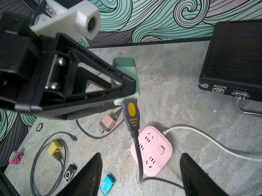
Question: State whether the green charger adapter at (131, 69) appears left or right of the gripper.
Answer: The answer is left.

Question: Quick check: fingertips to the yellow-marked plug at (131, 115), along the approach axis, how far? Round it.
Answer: About 0.04 m, forward only.

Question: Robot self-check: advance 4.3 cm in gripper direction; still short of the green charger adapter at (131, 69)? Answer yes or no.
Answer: Yes

